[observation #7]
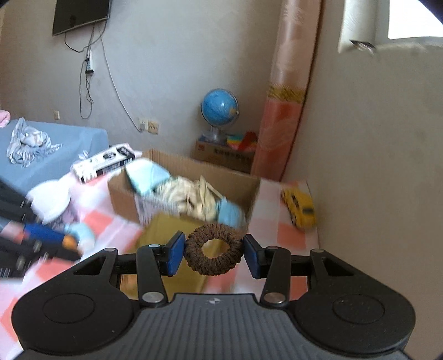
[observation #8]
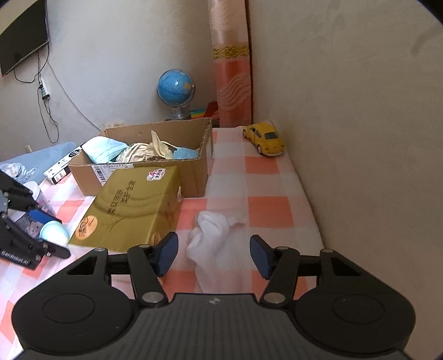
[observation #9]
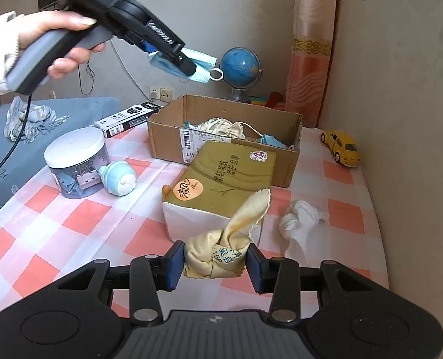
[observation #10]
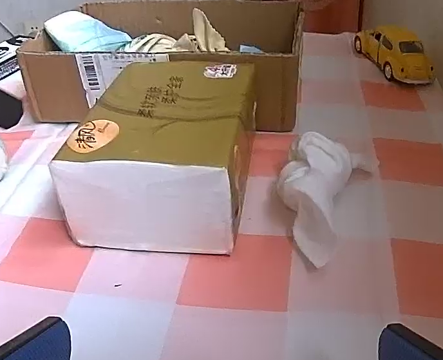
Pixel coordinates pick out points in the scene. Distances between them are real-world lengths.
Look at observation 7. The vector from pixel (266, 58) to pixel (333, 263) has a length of 121.7 cm.
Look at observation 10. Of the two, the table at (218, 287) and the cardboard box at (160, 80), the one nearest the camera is the table.
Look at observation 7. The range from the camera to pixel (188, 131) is 133.6 cm.
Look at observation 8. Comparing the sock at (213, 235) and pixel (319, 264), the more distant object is the sock at (213, 235).
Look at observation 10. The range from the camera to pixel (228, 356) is 20.5 cm.
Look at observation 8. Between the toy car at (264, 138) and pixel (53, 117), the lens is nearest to the toy car at (264, 138).
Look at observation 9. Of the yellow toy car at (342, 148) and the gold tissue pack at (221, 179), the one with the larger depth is the yellow toy car.
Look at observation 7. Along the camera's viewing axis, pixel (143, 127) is 139.4 cm out.
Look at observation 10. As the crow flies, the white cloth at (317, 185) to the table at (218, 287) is 7.5 cm.
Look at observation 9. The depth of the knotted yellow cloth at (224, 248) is 12.7 cm.
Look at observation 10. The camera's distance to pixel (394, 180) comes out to 30.5 cm.
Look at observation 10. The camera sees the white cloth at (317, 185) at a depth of 25.0 cm.
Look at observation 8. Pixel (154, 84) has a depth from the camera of 113.2 cm.
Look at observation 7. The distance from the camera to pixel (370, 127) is 23.4 cm.
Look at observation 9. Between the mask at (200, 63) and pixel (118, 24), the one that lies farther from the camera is the mask at (200, 63).
